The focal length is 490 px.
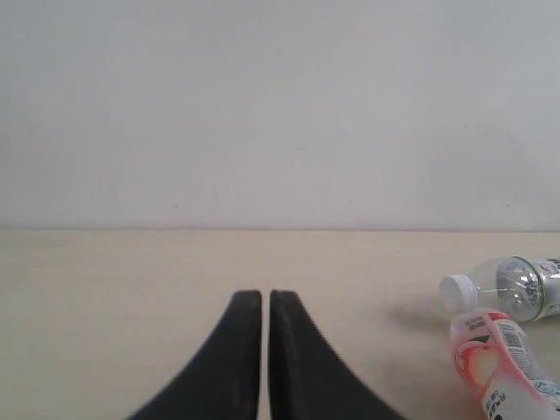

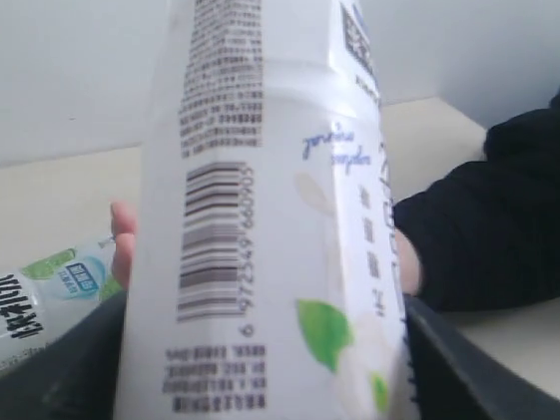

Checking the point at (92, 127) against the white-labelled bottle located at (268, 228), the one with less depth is the white-labelled bottle located at (268, 228).
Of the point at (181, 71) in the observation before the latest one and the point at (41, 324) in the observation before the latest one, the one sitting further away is the point at (181, 71) in the observation before the latest one.
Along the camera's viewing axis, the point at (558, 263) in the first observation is 54 cm out.
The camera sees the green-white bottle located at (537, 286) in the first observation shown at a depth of 51 cm.
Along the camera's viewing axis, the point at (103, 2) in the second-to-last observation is 58 cm out.
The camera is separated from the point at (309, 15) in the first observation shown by 61 cm.
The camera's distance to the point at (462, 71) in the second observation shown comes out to 78 cm.
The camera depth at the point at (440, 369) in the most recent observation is 9 cm.
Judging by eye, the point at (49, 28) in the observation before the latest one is 59 cm from the camera.
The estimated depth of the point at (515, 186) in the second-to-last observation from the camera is 76 cm.
